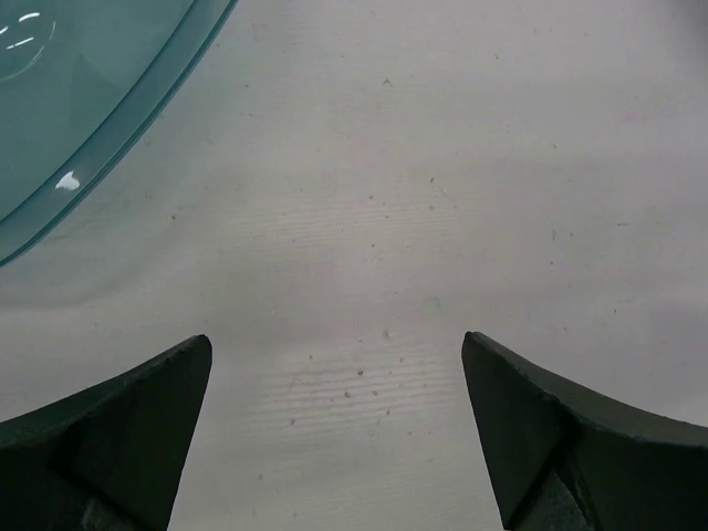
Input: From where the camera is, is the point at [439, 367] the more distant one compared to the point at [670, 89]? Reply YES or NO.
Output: NO
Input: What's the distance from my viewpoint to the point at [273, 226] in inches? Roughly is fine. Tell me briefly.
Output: 10 inches.
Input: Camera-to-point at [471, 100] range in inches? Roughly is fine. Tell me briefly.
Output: Around 12 inches.
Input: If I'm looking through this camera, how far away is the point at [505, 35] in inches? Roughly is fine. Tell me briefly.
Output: Maybe 12 inches.
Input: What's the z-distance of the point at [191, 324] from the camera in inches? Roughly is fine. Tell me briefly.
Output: 10 inches or so.
